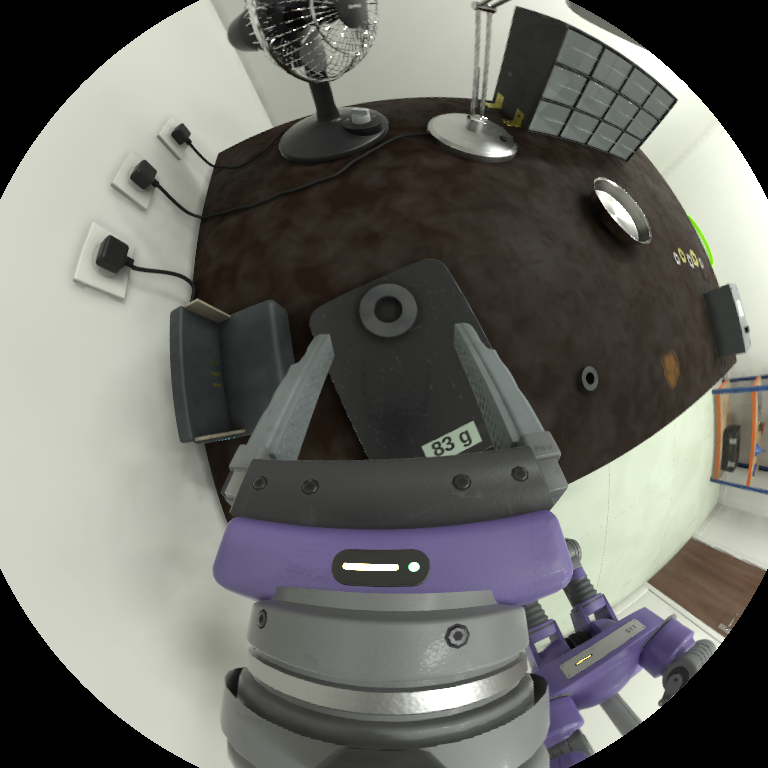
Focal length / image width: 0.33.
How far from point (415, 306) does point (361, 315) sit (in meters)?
0.057

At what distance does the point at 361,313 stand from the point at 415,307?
0.185 ft

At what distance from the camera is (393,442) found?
0.257m

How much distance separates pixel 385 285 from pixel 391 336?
2.26 inches

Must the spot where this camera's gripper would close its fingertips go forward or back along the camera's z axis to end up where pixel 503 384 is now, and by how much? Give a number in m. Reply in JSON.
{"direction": "back", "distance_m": 0.066}

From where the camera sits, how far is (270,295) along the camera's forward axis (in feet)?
0.969

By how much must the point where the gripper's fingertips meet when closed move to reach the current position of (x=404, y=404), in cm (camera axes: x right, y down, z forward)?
(1.5, 5.0, 9.3)

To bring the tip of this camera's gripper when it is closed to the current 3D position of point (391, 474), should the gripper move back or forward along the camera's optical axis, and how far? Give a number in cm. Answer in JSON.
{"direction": "back", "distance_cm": 10.5}

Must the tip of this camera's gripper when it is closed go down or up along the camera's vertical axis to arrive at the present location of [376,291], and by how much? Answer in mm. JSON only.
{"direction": "up", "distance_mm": 69}

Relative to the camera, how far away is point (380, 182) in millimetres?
298

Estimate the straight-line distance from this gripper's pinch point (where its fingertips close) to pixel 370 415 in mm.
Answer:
115

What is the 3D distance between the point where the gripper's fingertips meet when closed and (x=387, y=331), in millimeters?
94

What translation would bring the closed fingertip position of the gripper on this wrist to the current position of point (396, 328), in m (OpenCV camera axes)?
(0.007, -0.027, 0.091)

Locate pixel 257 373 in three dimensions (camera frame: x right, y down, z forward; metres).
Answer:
(-0.131, -0.011, 0.243)

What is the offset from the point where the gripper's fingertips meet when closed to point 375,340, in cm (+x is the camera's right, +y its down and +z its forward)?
(-1.4, -1.6, 9.9)

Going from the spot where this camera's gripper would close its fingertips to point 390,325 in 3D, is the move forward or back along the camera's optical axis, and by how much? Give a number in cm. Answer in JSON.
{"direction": "forward", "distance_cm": 9.1}

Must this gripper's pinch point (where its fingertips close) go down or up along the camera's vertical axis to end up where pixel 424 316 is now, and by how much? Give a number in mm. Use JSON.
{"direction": "up", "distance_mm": 42}

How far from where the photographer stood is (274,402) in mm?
107

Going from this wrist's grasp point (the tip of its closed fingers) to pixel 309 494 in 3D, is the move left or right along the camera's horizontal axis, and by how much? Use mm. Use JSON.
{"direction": "left", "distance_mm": 24}

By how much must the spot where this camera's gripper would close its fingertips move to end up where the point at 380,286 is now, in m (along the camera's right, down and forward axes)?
(-0.009, -0.075, 0.095)
